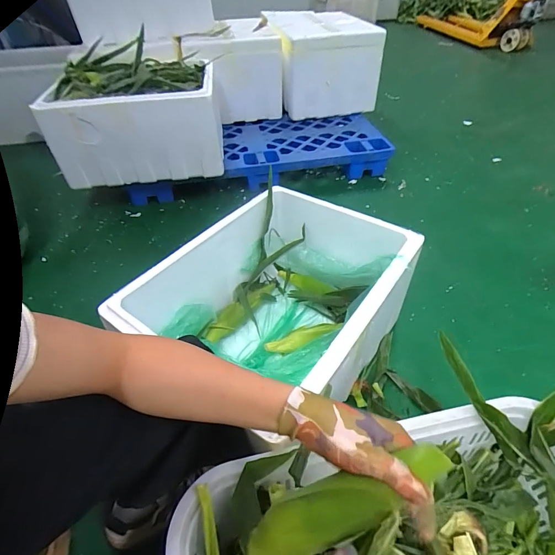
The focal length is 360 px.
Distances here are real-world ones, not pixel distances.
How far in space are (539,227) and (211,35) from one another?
152.3 cm

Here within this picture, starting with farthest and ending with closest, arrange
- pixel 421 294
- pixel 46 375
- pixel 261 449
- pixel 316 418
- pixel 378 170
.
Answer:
pixel 378 170 > pixel 421 294 > pixel 261 449 > pixel 316 418 > pixel 46 375

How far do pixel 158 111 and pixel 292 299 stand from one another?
76.1 centimetres

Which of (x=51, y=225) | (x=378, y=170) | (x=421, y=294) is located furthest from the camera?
(x=378, y=170)

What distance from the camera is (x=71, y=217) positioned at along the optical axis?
4.764 ft

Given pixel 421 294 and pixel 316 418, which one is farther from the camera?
pixel 421 294

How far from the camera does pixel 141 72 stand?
3.940 ft

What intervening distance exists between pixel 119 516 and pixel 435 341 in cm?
82.7

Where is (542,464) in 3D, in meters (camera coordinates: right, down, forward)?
(0.407, 0.287, 0.551)

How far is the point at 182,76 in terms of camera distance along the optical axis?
4.003 feet

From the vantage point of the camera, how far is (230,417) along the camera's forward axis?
14.31 inches

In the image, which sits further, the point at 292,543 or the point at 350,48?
the point at 350,48

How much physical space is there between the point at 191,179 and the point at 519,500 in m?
1.35

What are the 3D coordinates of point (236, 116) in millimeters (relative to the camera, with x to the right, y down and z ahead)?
(-192, -755, 1676)

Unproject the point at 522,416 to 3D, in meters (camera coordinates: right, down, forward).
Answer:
(0.389, 0.221, 0.569)

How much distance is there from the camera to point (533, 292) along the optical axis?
1.15 meters

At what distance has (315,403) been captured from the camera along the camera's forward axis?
1.135 feet

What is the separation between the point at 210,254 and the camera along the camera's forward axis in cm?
88.5

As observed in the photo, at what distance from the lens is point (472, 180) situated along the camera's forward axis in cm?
167.4

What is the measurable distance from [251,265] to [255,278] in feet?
0.15

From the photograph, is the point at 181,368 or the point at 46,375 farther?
the point at 181,368

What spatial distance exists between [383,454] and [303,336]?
61.8cm

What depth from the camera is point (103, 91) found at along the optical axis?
118.6 cm
